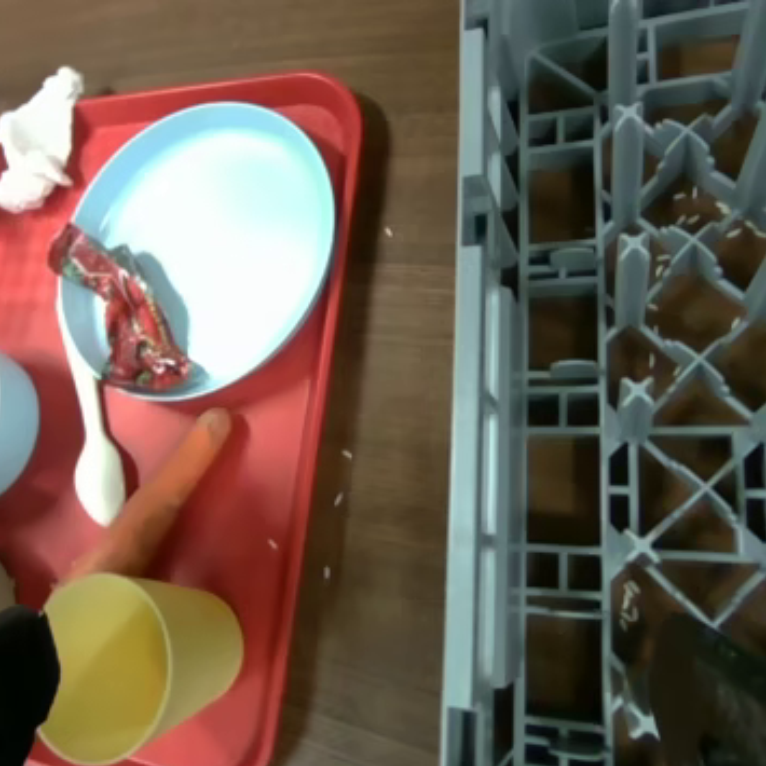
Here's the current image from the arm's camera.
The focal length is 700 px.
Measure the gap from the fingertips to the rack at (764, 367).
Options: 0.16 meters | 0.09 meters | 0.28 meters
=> 0.28 meters
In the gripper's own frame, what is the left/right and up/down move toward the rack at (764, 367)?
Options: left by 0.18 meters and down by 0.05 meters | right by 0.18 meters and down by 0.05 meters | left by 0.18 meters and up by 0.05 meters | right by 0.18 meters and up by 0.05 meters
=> right by 0.18 meters and down by 0.05 meters
